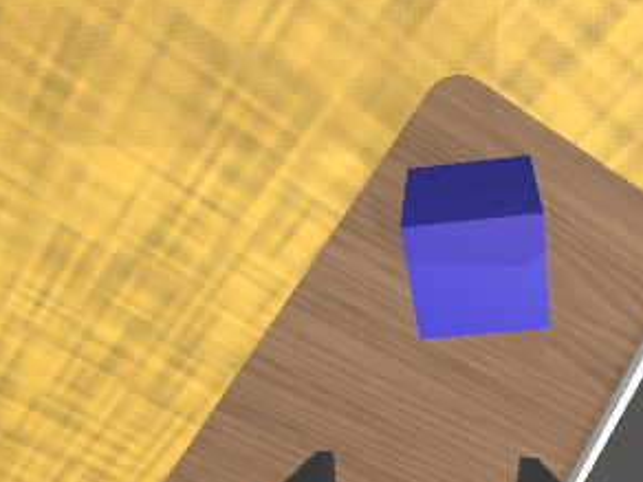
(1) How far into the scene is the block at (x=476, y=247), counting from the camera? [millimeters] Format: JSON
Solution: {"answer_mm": 161}
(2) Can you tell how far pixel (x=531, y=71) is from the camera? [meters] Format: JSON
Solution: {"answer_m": 0.171}
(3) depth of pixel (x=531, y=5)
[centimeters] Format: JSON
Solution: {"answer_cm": 16.4}
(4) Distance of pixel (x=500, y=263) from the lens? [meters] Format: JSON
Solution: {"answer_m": 0.162}
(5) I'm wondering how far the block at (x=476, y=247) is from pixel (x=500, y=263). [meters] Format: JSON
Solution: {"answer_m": 0.007}
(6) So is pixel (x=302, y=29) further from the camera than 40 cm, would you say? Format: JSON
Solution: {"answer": false}
